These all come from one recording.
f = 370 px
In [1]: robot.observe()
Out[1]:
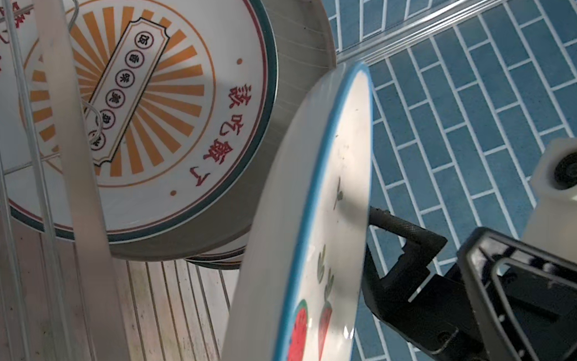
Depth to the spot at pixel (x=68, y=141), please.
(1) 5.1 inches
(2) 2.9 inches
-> 1
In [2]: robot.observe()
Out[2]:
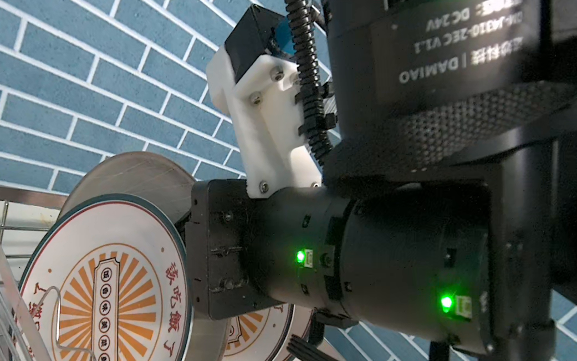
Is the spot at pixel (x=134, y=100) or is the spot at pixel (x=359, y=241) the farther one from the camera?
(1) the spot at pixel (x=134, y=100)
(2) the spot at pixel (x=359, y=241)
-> 1
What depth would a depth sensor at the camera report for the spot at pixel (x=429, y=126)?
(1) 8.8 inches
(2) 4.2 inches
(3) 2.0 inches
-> 2
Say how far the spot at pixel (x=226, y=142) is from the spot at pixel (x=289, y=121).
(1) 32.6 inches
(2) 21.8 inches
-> 2
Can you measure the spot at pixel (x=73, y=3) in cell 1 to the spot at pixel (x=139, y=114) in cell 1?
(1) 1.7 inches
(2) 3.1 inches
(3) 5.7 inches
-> 2
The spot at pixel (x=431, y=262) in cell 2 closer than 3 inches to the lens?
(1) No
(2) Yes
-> 1
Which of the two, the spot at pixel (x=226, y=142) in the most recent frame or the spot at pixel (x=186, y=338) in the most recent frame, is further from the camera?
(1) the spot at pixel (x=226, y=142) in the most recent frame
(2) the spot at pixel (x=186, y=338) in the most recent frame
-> 1
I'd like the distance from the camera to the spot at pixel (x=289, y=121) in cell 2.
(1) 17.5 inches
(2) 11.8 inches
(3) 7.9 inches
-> 3
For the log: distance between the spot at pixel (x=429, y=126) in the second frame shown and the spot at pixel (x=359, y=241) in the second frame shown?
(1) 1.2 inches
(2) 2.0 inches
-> 2
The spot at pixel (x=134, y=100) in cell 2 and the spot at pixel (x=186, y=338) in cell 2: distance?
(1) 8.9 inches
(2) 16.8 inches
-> 2
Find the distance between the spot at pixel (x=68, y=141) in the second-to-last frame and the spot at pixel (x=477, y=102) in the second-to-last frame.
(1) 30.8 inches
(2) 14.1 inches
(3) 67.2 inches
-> 1
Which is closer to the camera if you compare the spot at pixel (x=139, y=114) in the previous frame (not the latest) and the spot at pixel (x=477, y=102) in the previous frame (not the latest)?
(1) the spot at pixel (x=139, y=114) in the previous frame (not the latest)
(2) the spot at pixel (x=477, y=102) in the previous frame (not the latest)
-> 1
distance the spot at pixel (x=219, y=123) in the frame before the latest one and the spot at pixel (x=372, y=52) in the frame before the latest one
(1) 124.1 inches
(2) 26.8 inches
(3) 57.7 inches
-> 2
